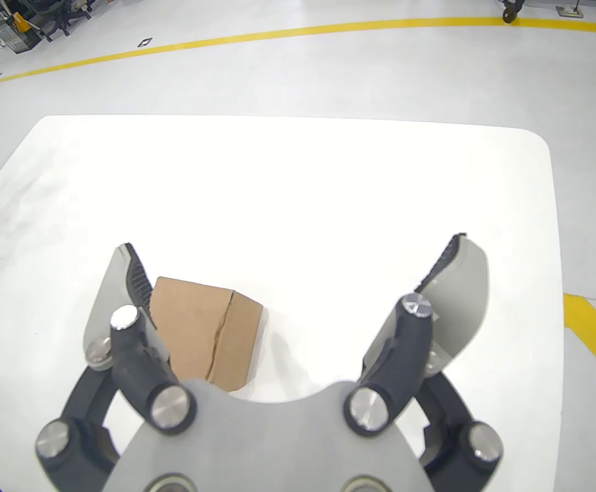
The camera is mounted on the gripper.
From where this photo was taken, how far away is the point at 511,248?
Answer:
26.7 centimetres.
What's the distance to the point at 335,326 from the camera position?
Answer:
27.5 centimetres.
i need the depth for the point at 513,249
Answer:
26.6 centimetres.
